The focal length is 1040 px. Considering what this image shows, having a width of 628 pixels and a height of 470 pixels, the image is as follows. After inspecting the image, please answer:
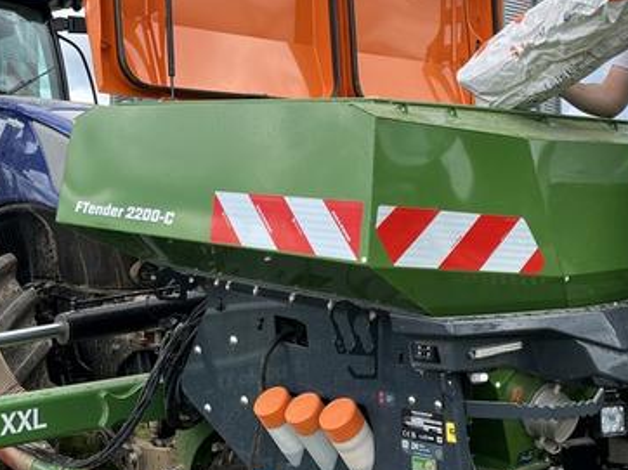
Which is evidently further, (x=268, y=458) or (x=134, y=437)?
(x=134, y=437)

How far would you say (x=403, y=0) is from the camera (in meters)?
3.96

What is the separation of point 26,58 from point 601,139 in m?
3.02

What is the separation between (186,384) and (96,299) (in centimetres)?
78

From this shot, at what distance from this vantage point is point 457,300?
2.31 m

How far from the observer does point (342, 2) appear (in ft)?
12.2

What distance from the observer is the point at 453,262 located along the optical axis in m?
2.24

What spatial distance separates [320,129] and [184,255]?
73 cm

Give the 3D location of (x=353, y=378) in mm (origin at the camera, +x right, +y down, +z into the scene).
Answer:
(93, 343, 2518)

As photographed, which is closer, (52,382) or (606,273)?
(606,273)

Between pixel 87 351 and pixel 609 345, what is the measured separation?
6.82ft

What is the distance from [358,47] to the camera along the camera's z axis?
12.4 ft

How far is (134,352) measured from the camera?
3.55m

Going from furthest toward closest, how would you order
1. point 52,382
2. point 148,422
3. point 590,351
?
point 52,382
point 148,422
point 590,351

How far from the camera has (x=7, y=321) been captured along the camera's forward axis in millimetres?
3291

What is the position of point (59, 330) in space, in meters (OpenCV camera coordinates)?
(-0.73, 0.27, 3.04)

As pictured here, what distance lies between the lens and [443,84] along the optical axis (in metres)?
4.12

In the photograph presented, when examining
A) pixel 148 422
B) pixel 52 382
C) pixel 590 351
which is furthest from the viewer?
pixel 52 382

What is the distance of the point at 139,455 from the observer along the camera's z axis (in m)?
3.22

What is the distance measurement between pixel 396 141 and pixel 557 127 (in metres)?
0.68

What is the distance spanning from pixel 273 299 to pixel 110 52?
919 millimetres

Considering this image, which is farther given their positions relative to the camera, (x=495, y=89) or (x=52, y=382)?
(x=52, y=382)

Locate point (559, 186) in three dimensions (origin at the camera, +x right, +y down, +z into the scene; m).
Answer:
(0.58, -0.11, 2.45)
